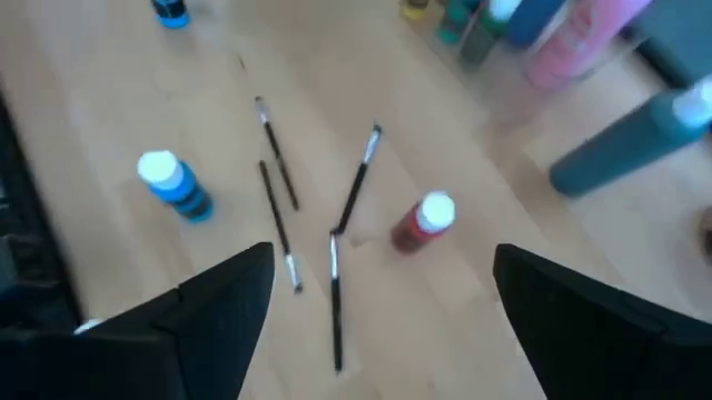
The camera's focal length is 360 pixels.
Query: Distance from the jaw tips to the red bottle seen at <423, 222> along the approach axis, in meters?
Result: 0.164 meters in the pointing direction.
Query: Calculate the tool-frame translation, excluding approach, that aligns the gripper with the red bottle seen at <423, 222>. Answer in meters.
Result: Move the gripper 0.043 meters to the right and 0.063 meters down.
